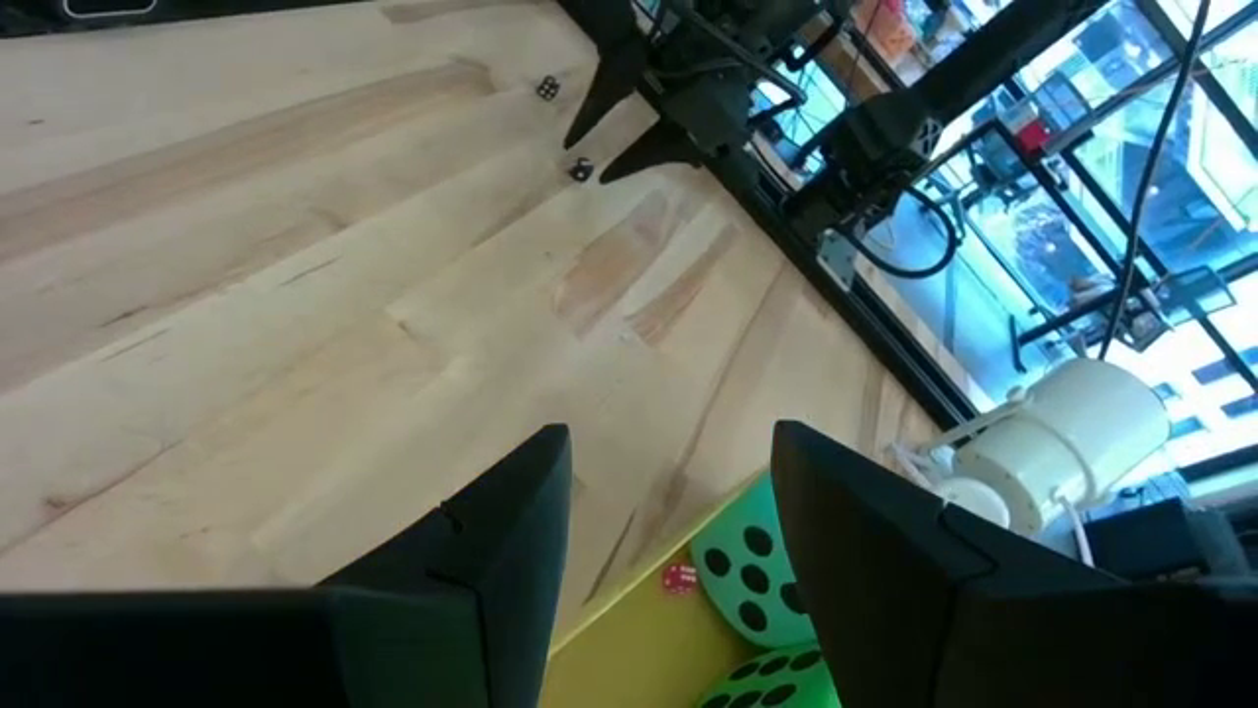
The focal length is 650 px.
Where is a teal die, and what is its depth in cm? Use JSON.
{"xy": [736, 547], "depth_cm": 33.9}
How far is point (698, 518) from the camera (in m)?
0.393
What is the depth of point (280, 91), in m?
0.358
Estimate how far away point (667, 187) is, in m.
0.590
